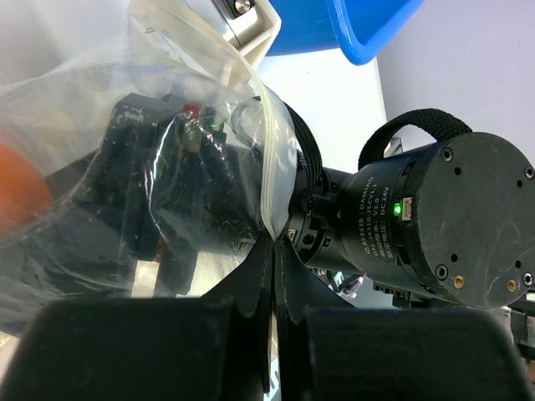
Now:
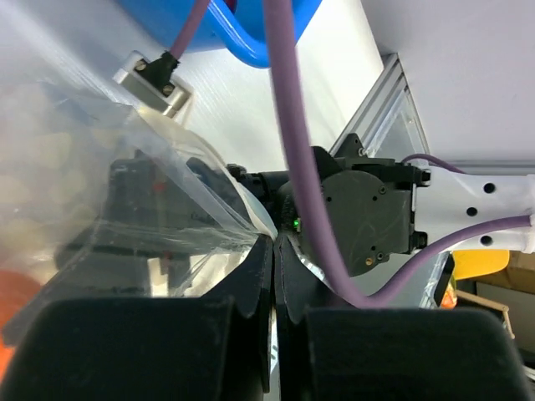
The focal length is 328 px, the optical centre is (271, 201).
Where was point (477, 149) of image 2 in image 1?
hidden
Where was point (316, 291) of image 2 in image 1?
on the gripper
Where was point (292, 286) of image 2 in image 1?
on the gripper
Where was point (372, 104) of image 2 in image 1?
hidden
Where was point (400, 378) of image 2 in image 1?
on the gripper
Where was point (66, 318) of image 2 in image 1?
on the gripper
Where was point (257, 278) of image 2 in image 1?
on the gripper
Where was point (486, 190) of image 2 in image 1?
out of view
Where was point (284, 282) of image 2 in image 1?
on the gripper
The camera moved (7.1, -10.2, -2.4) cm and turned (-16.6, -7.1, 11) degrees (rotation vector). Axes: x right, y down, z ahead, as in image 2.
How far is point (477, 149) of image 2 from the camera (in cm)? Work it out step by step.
Same point in image 1: hidden, so can't triangulate
Depth by eye ≈ 69.4 cm
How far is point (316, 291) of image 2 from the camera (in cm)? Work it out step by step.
Same point in image 1: it moves with the camera, so can't triangulate
Depth by eye ≈ 8.3 cm
